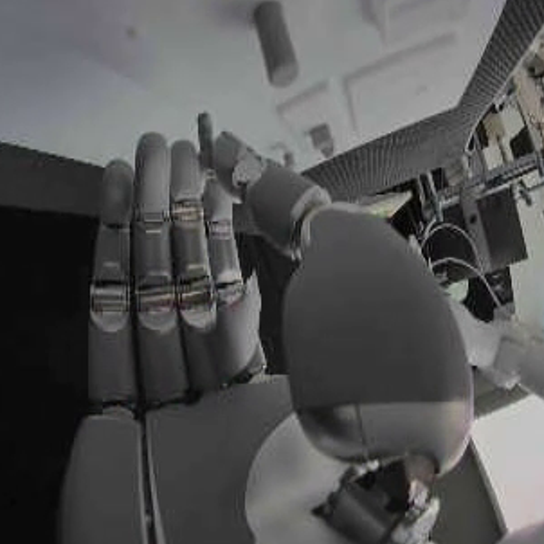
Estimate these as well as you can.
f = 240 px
In the comparison between the peg at (276, 44) and the surface at (244, 108), the closer to the camera is the peg at (276, 44).
The image puts the surface at (377, 47) at a depth of 146 millimetres.
From the lens, the surface at (62, 209) is about 235 millimetres away.
The range from the camera to the surface at (382, 44) is 143 millimetres.
As far as I can tell, the surface at (60, 173) is 181 millimetres from the camera.
